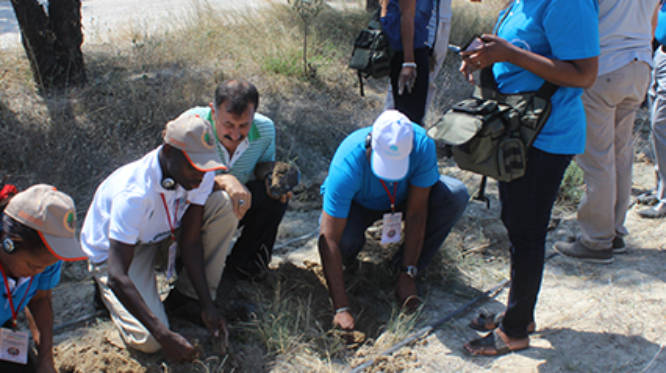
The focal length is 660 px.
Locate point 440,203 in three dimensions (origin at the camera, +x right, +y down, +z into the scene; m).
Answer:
(0.57, 0.09, 3.56)

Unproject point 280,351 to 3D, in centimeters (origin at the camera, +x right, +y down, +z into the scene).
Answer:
(-25, 79, 317)

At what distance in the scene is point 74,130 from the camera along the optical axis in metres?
4.88

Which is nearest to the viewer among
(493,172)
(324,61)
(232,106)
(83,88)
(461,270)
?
(493,172)

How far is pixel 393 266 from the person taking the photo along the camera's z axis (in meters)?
3.82

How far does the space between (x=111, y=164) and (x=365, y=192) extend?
2239mm

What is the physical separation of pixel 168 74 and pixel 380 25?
2.22 meters

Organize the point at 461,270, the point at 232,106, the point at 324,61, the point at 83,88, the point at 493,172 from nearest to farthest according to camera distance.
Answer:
1. the point at 493,172
2. the point at 232,106
3. the point at 461,270
4. the point at 83,88
5. the point at 324,61

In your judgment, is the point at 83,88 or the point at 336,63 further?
the point at 336,63

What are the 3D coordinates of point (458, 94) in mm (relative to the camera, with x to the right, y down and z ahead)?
(1374, -1011, 7230)

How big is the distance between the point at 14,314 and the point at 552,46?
238 cm

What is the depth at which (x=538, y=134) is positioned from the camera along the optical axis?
273 cm

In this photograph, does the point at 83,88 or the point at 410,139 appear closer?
the point at 410,139

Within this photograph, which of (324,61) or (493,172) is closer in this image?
(493,172)

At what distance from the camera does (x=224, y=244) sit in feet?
10.9

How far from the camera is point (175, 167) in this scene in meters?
2.82

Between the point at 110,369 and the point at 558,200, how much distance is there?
11.4 feet

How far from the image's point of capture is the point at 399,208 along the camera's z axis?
3.62 metres

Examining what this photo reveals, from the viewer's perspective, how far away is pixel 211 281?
338cm

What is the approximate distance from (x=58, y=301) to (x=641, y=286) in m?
3.22

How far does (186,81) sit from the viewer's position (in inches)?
222

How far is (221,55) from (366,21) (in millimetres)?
2164

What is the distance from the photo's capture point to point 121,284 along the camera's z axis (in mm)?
2734
